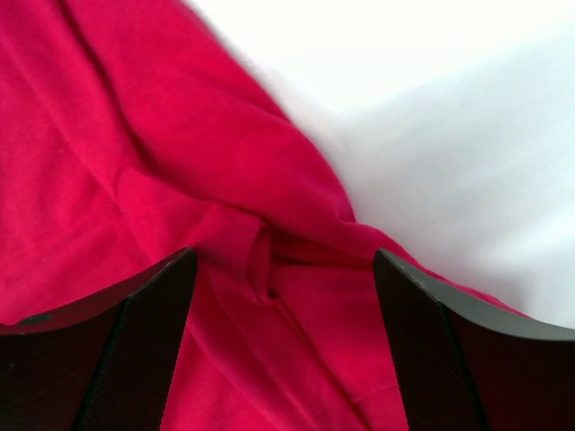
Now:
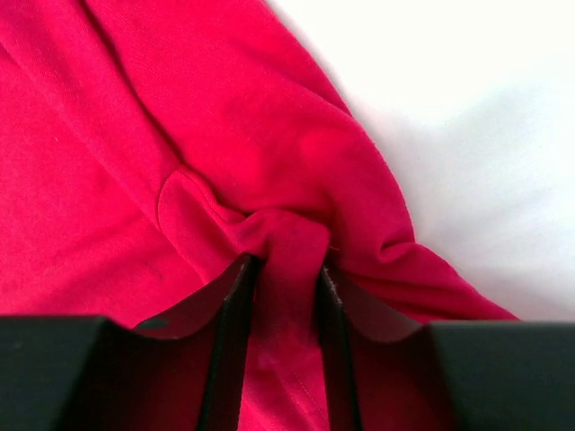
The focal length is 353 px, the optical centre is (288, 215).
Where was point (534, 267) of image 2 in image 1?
[453, 243]
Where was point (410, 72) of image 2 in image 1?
[343, 96]
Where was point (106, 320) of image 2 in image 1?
on the gripper
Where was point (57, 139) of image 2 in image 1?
[68, 155]
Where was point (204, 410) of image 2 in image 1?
on the gripper
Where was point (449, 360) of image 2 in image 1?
on the gripper
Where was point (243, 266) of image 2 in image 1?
on the gripper
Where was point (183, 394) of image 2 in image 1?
on the gripper
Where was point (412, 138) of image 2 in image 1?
[349, 145]
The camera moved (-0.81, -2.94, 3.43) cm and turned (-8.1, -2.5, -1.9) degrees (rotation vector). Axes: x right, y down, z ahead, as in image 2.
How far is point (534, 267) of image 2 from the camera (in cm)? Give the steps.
In image 1: (453, 243)
Lens distortion: small
With the camera's turn undone = (453, 243) rotated by (8.1, 2.5, 1.9) degrees = (472, 199)
Parallax in y = 199 - 267 = -68 px
Pixels from centre = 199 - 215 = -16 px
Depth = (focal length * move down - pixels from centre * move ahead) / parallax = (353 * (-2.94) - (-16) * 3.43) / (-68) = (-1037.82 - (-54.88)) / (-68) = -982.94 / (-68) = 14.5 cm
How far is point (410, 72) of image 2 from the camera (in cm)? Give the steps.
In image 1: (343, 96)
Lens distortion: small
With the camera's turn undone = (343, 96) rotated by (8.1, 2.5, 1.9) degrees = (368, 38)
Parallax in x = 368 - 410 = -42 px
Pixels from centre = 368 - 288 = 80 px
Depth = (focal length * move right - pixels from centre * move ahead) / parallax = (353 * (-0.81) - 80 * 3.43) / (-42) = (-285.93 - 274.4) / (-42) = -560.33 / (-42) = 13.3 cm
